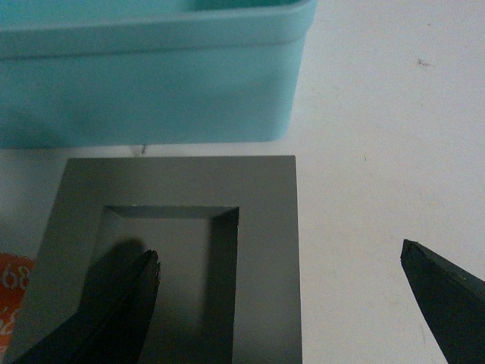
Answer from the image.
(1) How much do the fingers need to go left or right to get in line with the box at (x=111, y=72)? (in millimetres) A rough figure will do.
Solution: 68 to the left
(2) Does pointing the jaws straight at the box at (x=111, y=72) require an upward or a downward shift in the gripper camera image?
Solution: up
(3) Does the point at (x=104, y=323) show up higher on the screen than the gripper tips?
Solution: no
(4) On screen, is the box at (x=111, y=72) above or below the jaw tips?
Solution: above
